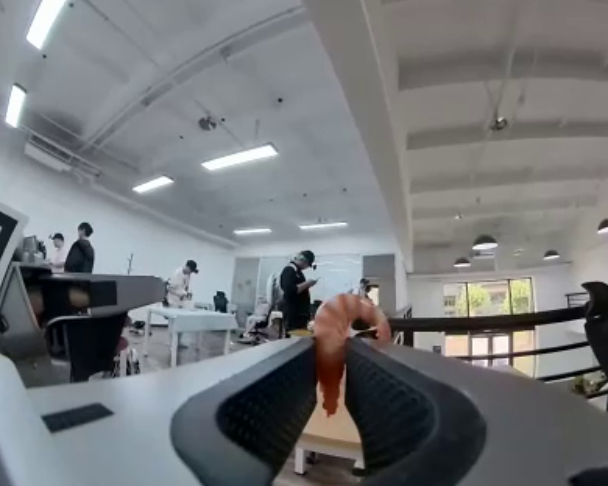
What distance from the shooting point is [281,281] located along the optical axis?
9.838 ft

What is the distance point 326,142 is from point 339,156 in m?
0.473

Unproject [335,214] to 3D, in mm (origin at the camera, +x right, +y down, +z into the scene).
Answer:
(951, -860, 6954)

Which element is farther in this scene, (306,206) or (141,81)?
(306,206)

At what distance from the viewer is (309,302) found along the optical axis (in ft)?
10.012

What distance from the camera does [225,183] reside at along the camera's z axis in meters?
5.728

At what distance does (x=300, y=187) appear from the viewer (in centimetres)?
565.2

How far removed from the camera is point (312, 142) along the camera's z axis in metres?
3.932

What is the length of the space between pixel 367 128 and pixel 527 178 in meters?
5.082

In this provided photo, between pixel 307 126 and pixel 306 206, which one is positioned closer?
pixel 307 126

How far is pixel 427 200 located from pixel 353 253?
249.6 centimetres

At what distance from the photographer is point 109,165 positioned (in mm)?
4549

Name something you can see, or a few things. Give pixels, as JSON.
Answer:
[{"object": "shrimp", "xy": [334, 337]}]

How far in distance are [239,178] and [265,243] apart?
2.344m

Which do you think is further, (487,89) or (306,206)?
(306,206)

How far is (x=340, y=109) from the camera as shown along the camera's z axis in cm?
310.0

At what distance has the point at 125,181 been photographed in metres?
4.915

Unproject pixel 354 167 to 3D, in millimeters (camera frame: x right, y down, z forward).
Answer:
(1017, -1533, 4547)
